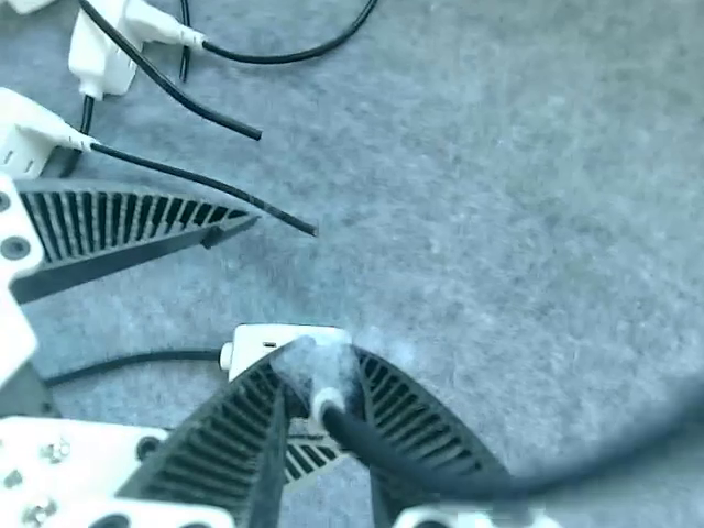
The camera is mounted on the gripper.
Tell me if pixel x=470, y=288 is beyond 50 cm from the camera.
No.

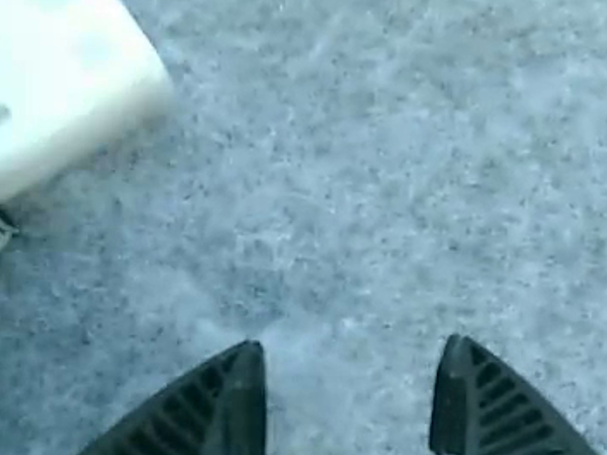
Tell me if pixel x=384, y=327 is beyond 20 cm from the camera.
No.

